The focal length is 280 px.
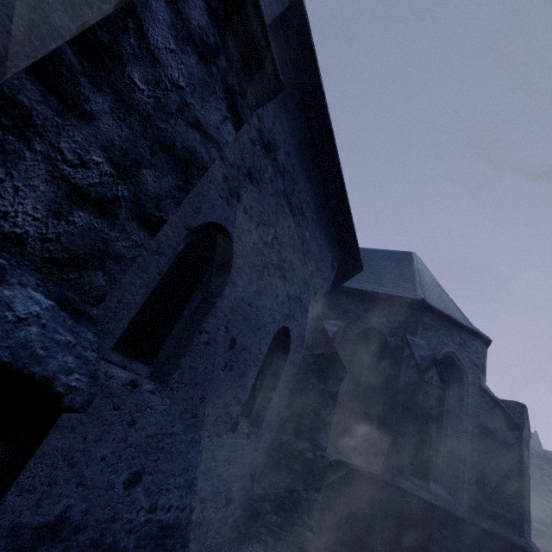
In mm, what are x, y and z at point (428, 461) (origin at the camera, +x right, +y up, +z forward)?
(3286, -4012, 5957)

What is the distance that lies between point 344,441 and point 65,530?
7.11m

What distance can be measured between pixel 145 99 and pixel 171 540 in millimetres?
5031

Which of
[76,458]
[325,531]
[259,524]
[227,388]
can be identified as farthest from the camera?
[325,531]

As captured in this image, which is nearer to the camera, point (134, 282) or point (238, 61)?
point (238, 61)

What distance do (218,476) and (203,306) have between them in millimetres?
2847

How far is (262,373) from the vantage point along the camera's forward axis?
5.65 m

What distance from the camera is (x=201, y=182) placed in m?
3.36

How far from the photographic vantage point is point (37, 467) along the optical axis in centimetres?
225

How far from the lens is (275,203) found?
4.88 m

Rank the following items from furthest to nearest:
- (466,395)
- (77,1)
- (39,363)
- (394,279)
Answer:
(394,279) > (466,395) > (77,1) > (39,363)

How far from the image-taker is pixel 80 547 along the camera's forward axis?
264 centimetres

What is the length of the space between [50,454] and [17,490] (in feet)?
0.89

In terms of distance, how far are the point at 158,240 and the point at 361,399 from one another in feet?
25.9

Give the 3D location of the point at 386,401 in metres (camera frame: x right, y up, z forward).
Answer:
(3.19, -3.61, 7.94)

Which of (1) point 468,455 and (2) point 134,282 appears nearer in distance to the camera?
(2) point 134,282

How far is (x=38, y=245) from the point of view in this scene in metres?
0.86

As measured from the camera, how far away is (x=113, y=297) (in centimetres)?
261

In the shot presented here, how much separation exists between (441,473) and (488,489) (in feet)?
3.45

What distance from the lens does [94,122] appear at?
0.94m

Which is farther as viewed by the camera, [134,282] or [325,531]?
[325,531]

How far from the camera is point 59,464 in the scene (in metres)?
2.39

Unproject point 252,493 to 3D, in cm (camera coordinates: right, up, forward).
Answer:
(-47, -432, 547)
